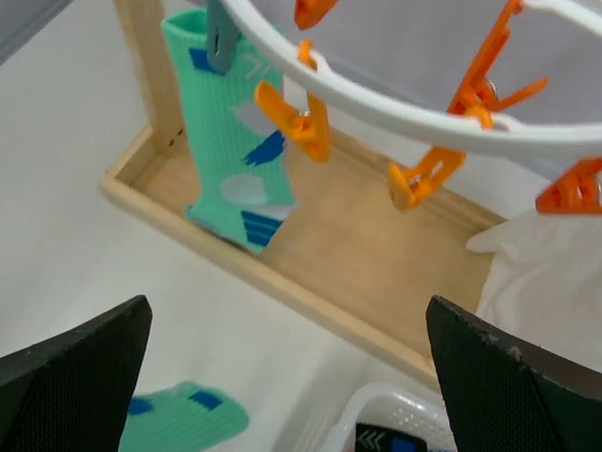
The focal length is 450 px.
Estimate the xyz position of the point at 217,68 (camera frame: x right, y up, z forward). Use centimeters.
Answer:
(-5.1, 9.5, 27.5)

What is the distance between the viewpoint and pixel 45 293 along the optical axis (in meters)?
0.54

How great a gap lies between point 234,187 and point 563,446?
35.1 centimetres

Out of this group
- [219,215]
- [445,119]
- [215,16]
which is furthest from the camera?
[219,215]

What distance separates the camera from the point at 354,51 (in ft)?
2.35

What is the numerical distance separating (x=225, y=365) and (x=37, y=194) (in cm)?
33.7

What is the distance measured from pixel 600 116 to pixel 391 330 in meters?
0.41

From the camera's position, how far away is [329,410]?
0.52 meters

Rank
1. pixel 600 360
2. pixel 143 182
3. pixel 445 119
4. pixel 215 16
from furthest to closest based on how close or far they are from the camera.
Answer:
pixel 143 182
pixel 600 360
pixel 215 16
pixel 445 119

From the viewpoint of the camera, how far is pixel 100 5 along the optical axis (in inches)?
29.15

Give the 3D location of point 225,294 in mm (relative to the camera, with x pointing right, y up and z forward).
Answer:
(-95, -86, 559)

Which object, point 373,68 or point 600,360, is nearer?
point 600,360

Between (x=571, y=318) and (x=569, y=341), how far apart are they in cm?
4.2

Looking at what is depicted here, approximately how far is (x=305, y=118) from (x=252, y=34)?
50 mm

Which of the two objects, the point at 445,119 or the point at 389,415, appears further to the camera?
the point at 389,415

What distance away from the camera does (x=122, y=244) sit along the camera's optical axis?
57.2 cm

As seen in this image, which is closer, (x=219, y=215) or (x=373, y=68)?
(x=219, y=215)

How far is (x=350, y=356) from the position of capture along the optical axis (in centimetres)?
54.4

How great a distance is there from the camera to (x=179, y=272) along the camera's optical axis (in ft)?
1.85

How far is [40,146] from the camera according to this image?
2.030 ft

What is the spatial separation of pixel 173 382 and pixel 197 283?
0.397 ft

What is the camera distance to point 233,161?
0.36 meters

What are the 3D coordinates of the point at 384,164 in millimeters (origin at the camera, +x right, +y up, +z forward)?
(113, 83, 613)
